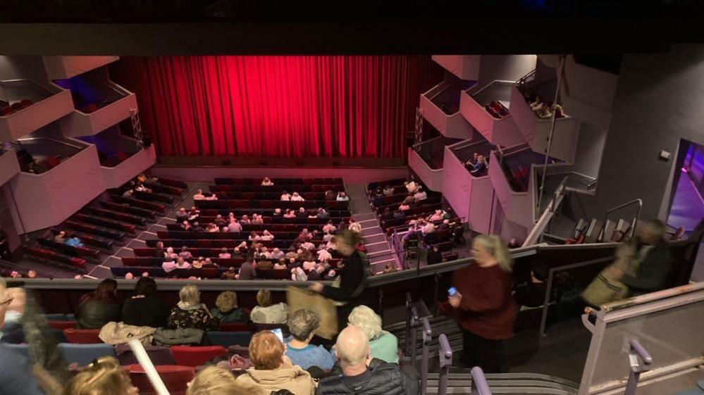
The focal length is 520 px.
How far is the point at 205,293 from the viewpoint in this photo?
5.42 m

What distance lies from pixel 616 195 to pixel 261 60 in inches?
502

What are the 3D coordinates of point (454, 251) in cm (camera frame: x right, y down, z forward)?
(235, 124, 1182)

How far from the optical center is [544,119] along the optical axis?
9.73m

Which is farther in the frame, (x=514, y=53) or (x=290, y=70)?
(x=290, y=70)

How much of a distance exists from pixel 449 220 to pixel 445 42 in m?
6.35

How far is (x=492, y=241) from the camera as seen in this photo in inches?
140

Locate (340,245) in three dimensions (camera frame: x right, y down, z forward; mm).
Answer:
(-88, 376, 4059)

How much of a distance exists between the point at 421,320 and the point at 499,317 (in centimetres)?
56

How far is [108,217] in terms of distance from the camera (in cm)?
1404

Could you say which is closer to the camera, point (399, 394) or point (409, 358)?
point (399, 394)

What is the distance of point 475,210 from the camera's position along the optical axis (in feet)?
42.0

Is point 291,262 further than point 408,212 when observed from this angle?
No

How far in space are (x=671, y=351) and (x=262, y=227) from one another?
34.4 feet

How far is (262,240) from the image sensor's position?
39.3 feet

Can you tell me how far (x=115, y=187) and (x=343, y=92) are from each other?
7.83 meters

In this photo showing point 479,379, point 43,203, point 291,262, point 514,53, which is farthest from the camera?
point 43,203

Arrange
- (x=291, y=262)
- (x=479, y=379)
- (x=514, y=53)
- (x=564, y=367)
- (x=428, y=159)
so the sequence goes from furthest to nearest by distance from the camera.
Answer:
(x=428, y=159), (x=291, y=262), (x=514, y=53), (x=564, y=367), (x=479, y=379)

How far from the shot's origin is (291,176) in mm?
17703

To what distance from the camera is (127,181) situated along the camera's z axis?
15094 millimetres

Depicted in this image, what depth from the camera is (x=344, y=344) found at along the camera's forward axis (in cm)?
244

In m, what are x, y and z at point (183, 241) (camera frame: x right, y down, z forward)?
(-3.93, 1.02, 12.08)

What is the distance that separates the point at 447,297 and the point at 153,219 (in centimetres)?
1127
